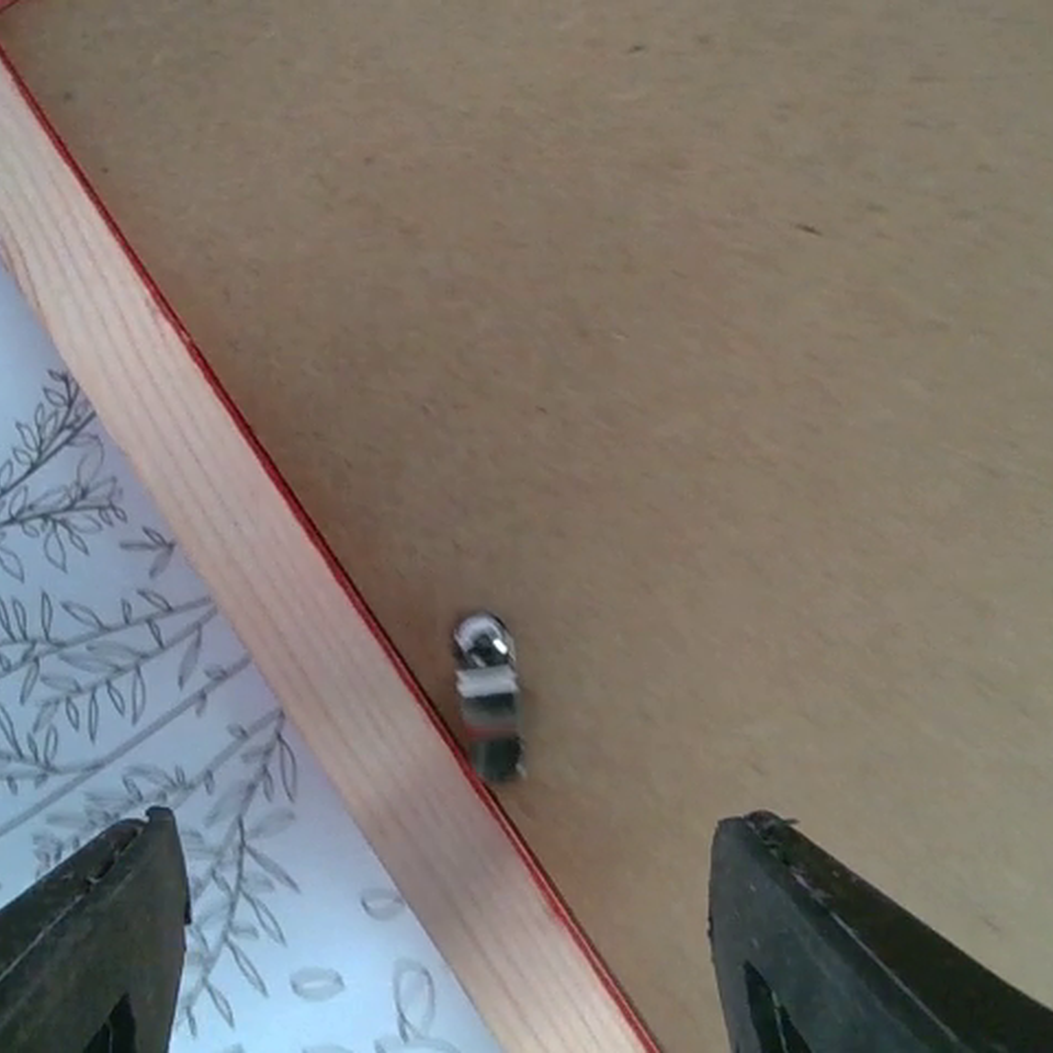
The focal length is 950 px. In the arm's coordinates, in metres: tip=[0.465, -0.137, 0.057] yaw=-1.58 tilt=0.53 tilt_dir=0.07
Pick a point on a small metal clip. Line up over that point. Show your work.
Small metal clip: at (485, 692)
Where the gripper would land: (456, 811)
Offset right in the image: about 0.005 m
Offset up in the image: about 0.015 m
Image right, in the arm's axes = (cos(yaw), sin(yaw)) = (cos(-1.58), sin(-1.58)) = (-0.009, -1.000)
Image up, in the arm's axes = (-sin(yaw), cos(yaw)) = (1.000, -0.009)
Move = offset right * image right + offset up * image up = 0.005 * (-0.009, -1.000) + 0.015 * (1.000, -0.009) = (0.015, -0.005) m
New position = tip + move = (0.465, -0.137) + (0.015, -0.005) = (0.480, -0.142) m
Distance to move = sqrt(0.015^2 + (-0.005)^2) = 0.016 m
Lined up to begin with (within 0.02 m)? 0.016 < 0.02, so yes
